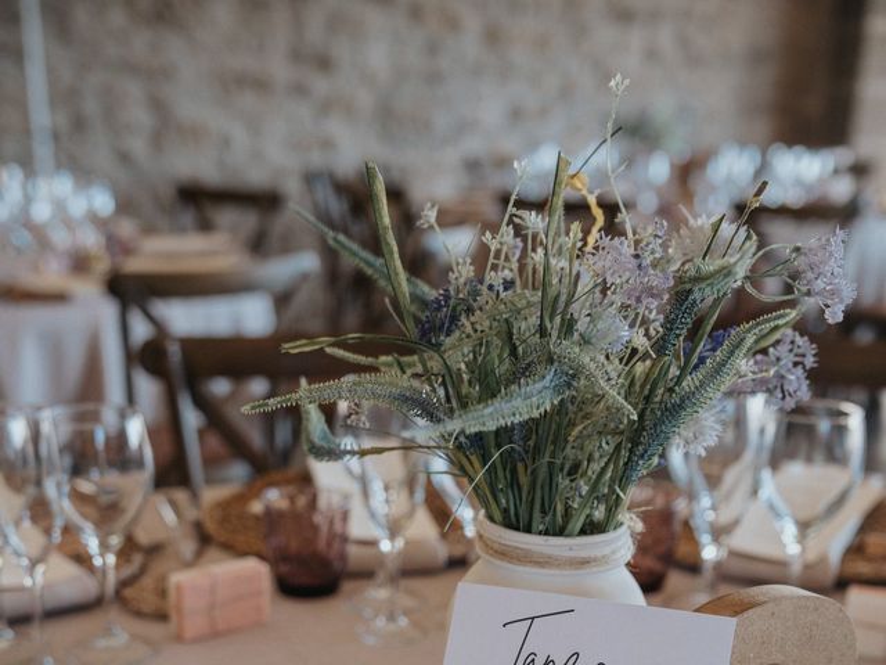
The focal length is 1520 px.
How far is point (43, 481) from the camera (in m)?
1.13
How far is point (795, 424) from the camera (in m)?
1.16
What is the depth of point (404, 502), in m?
1.17
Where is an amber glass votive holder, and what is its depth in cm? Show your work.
Position in the image: (655, 531)
Endpoints: (651, 592), (659, 480)
Size in pixels = sqrt((659 - 651)**2 + (592 - 480)**2) = 112 px
Real size ~ 8.9 cm
Distance from the camera = focal length * real size / size in pixels = 1520 * 8.9 / 112 = 120.8 cm
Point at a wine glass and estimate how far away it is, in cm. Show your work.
Position in the image: (391, 518)
Endpoints: (391, 435), (391, 643)
Size in pixels = 643 - 435 = 208 px
Real size ~ 15.9 cm
Distance from the camera = focal length * real size / size in pixels = 1520 * 15.9 / 208 = 116.2 cm
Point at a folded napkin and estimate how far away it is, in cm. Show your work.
Position in the image: (820, 546)
Endpoints: (723, 570), (882, 496)
Size in pixels = sqrt((882 - 723)**2 + (570 - 496)**2) = 175 px
Real size ~ 14.5 cm
Distance from the camera = focal length * real size / size in pixels = 1520 * 14.5 / 175 = 125.9 cm
